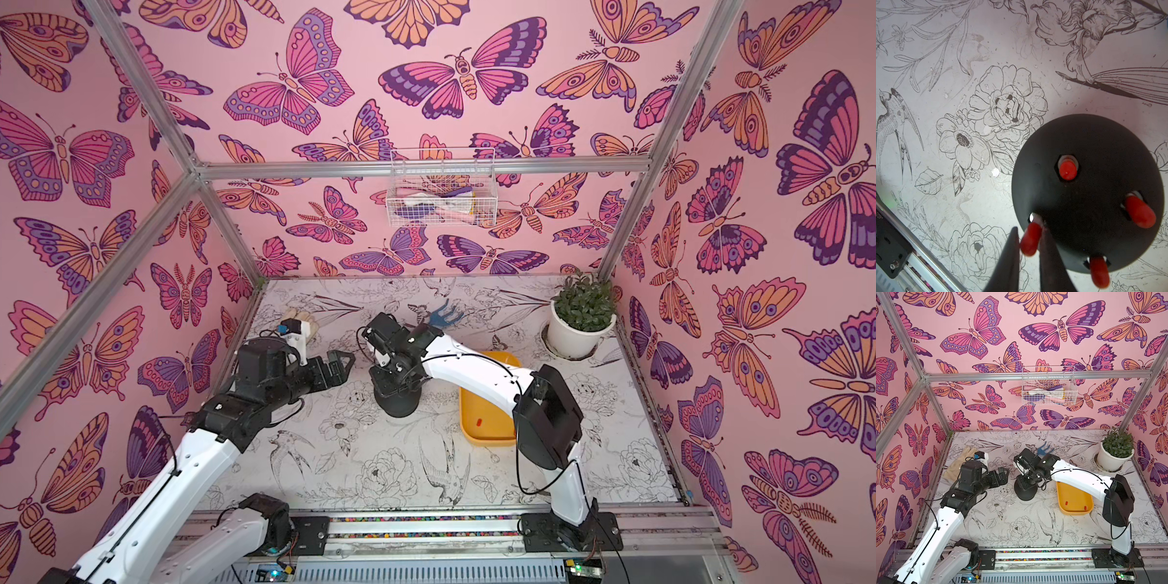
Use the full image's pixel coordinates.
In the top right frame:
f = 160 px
[INFO] TCP to the screws at (1033, 217) along tool axis: 1.0 centimeters.
[INFO] offset from gripper axis to the screws at (1033, 217): Right 0.2 centimeters; up 0.4 centimeters.
